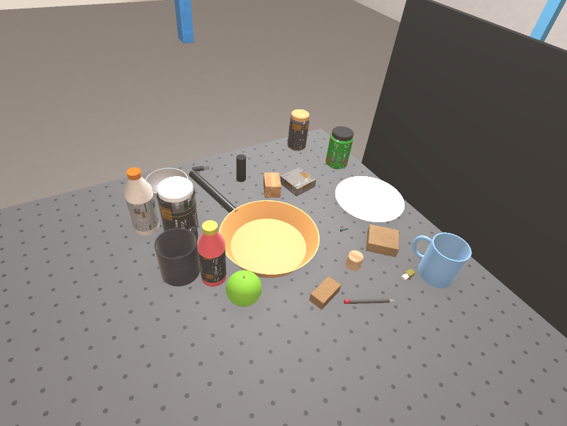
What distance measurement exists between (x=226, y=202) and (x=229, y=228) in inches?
2.85

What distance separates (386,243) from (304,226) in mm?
207

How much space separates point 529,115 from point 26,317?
126.9cm

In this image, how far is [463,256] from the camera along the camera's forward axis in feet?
2.79

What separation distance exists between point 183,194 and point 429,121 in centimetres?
88.2

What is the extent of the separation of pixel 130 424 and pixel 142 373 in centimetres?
8.3

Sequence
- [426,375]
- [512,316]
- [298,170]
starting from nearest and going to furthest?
[426,375] → [512,316] → [298,170]

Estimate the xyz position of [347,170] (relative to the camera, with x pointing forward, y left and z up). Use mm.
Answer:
(1168, -203, 133)

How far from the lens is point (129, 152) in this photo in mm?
2303

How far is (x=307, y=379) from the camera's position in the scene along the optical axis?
0.68 m

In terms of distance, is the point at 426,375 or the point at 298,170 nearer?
the point at 426,375

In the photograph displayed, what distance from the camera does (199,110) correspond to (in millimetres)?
2750

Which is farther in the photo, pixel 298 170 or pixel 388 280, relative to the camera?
pixel 298 170

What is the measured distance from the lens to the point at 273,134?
102.03 inches

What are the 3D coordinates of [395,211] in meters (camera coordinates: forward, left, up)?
(1.028, -0.310, 0.005)

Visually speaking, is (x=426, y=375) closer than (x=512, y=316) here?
Yes

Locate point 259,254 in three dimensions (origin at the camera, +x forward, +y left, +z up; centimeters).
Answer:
(88.5, 5.7, -9.9)

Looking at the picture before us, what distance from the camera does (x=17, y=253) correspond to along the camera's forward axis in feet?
2.74

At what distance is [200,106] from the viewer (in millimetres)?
2797

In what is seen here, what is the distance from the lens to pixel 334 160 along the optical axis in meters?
1.14

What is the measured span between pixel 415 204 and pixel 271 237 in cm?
74.0

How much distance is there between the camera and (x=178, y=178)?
856 millimetres

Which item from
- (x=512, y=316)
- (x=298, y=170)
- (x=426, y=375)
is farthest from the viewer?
(x=298, y=170)
